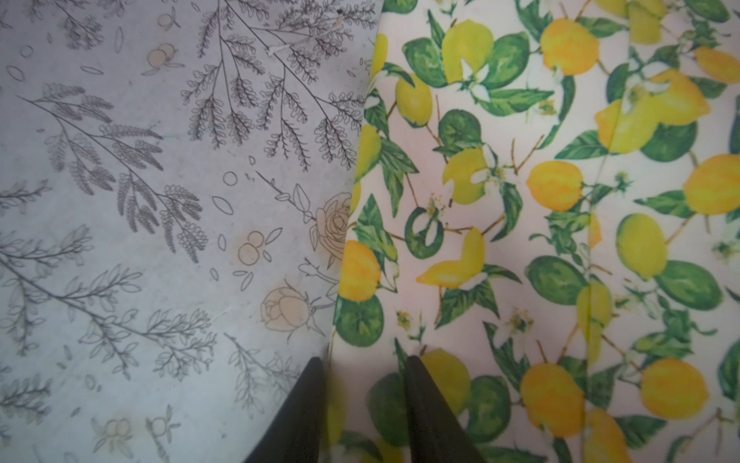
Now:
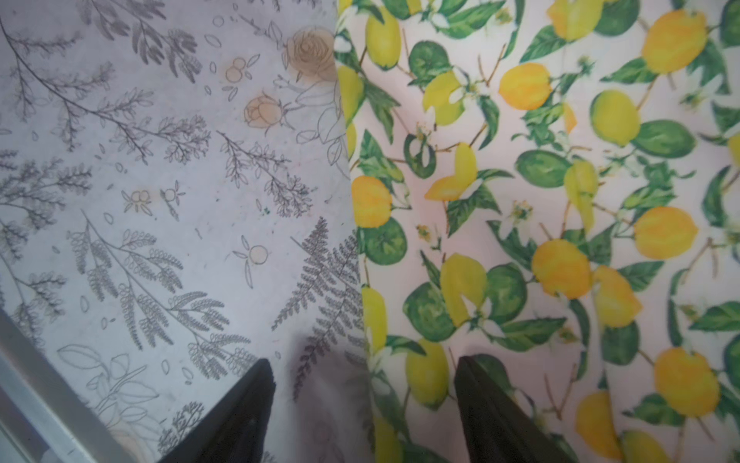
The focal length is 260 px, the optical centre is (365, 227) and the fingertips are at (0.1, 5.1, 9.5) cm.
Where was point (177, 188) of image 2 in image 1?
[169, 417]
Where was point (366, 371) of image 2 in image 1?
out of view
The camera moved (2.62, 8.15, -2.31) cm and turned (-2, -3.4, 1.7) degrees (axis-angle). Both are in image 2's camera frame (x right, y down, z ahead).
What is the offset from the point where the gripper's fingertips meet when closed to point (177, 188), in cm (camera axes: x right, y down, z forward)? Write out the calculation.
Match in image 1: (169, 417)
Lens distortion: small
Without the rotation = (169, 417) rotated by (2, 3.4, -1.7) degrees = (202, 401)
Shift in y = 401 - 188 = 213 px
Pixels from centre = 401 - 227 = 174 px
Depth = (focal length * move down - pixels from centre * move ahead) / shift = (260 * 8.15 - 174 * (-2.31)) / 213 = (2119 - (-401.94)) / 213 = 2520.94 / 213 = 11.8 cm
Right of the camera ~ -8.6 cm
Down from the camera ~ -1.6 cm
From the fingertips = (right, down, depth) - fingertips = (-8.6, -1.6, 11.8) - (0.1, 5.1, 9.5) = (-8.7, -6.7, 2.3) cm
Between the fingers? no
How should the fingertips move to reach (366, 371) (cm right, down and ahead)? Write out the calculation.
Match in image 1: out of view, so can't triangulate
Depth by eye ~ 10.9 cm
Right of the camera ~ 0.1 cm
Down from the camera ~ 5.6 cm
From the fingertips = (right, down, depth) - fingertips = (0.1, 5.6, 10.9) - (0.1, 5.1, 9.5) = (0.0, 0.5, 1.4) cm
Between the fingers? maybe
